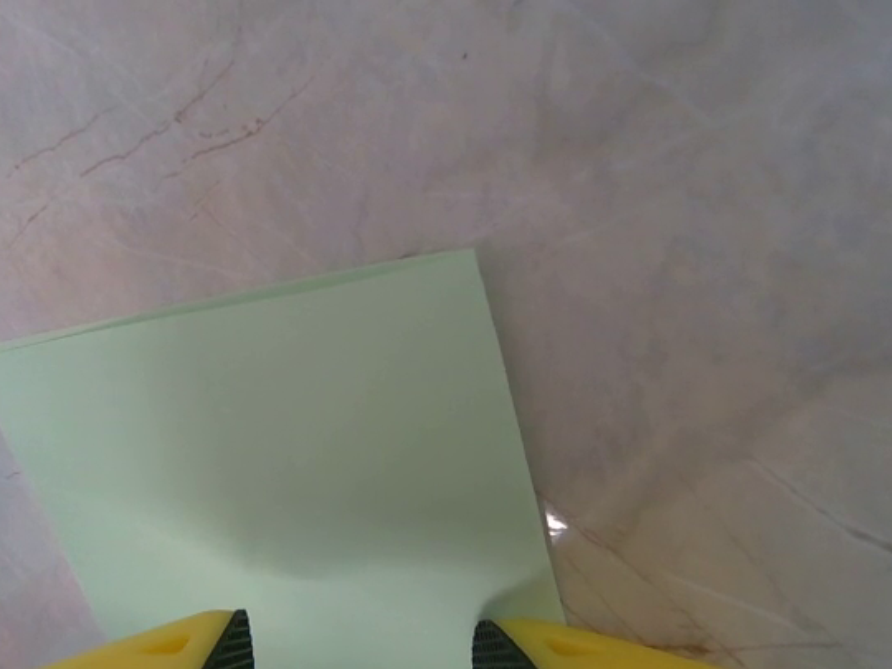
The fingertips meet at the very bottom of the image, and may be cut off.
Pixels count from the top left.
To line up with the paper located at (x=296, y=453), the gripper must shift left.
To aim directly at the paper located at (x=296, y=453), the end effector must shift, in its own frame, up.
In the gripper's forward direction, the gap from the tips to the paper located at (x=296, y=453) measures 1.0 centimeters.
